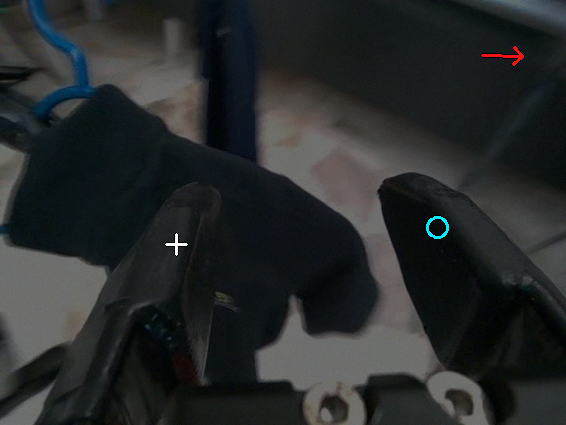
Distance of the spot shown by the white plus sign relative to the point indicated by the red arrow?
1142 mm
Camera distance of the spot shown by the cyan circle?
70 mm
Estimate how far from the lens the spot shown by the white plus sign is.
65 mm
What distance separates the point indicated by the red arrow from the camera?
918 mm
